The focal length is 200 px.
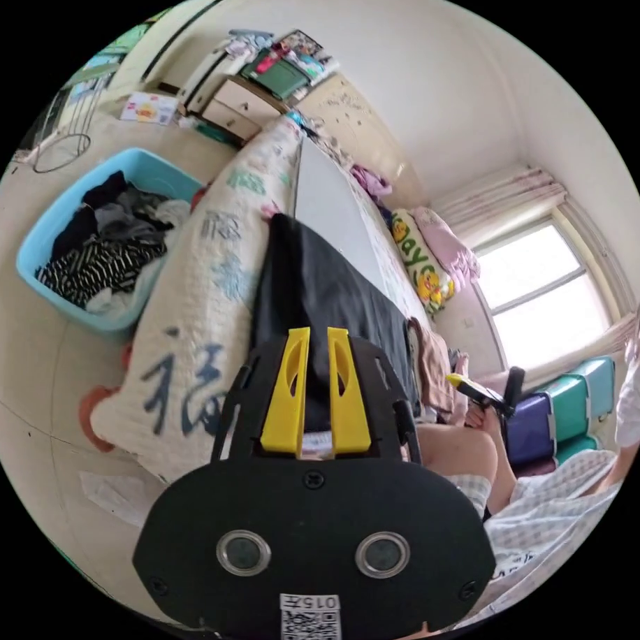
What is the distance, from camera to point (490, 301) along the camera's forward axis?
202.2 cm

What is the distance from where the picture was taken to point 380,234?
1.51m

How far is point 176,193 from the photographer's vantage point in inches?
22.93

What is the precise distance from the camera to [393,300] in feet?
3.16

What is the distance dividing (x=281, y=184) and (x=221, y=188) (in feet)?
0.85

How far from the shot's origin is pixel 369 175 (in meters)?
2.05

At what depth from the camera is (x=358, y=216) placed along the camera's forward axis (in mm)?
1095

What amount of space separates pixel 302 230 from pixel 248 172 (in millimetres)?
293

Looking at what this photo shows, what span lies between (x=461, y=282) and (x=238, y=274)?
227.3 cm

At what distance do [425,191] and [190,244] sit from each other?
136.26 inches

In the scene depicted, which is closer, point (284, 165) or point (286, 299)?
point (286, 299)

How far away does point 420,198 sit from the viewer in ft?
8.37

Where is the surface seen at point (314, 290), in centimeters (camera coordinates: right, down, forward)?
(-1.0, -5.9, 38.5)

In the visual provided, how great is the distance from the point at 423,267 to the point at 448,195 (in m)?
1.96

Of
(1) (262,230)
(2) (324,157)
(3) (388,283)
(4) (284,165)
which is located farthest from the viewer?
(2) (324,157)

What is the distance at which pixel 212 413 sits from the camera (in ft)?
0.61

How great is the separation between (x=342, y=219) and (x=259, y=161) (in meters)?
0.42

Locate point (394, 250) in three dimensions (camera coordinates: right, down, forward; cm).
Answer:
(71.4, -67.0, 174.8)

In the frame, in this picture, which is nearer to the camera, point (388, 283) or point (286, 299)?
point (286, 299)

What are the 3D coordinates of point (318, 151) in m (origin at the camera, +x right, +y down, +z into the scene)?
(-0.010, -1.303, 1.200)

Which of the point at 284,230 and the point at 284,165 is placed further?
the point at 284,165

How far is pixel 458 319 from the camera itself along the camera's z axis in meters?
2.05

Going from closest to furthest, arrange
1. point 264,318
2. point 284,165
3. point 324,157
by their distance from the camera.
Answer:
point 264,318 < point 284,165 < point 324,157
